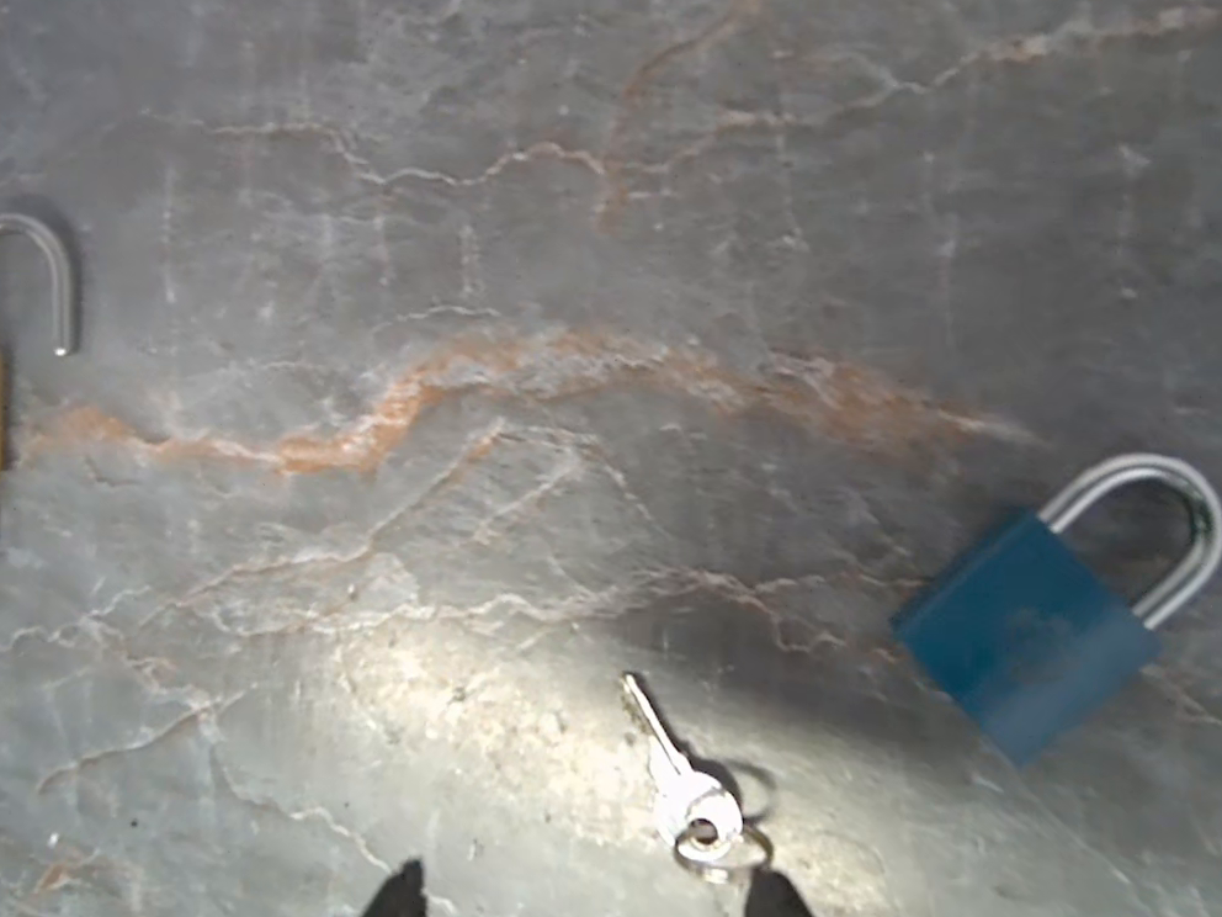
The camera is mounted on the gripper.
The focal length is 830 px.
> If the robot finishes with the blue padlock at (1018, 625) and moves on to the silver key at (697, 816), is its sideways motion in the image to the left or right?
Left
> If someone looked at this image through the back of the sheet, on which side of the blue padlock at (1018, 625) would they see the silver key at (697, 816), right or left?
Right
